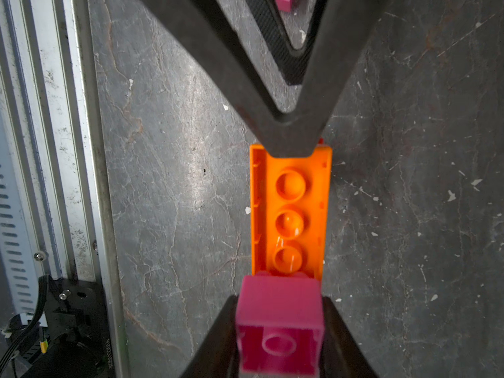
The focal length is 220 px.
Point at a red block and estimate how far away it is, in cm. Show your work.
Location: (279, 309)
Opposite edges: (235, 322), (324, 327)
Span in pixels = √((324 − 235)² + (327 − 322)²) = 89 px
True span ≈ 3.0 cm
Distance = focal length × true span / span in pixels = 220 × 3.0 / 89 = 7.4 cm
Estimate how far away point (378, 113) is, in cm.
20.2
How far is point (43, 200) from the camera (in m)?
0.24
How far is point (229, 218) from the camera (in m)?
0.24
